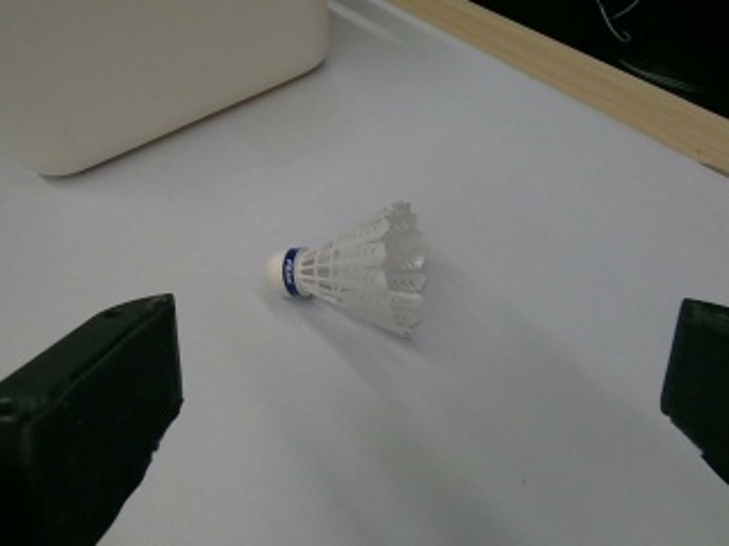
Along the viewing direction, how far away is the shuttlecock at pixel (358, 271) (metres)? 0.220m.
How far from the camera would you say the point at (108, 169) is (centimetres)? 33.5cm.
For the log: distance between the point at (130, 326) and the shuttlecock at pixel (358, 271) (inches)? 5.7in.
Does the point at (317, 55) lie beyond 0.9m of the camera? No.
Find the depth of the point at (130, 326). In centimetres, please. 8.0cm.
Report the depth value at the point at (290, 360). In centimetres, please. 24.1cm.
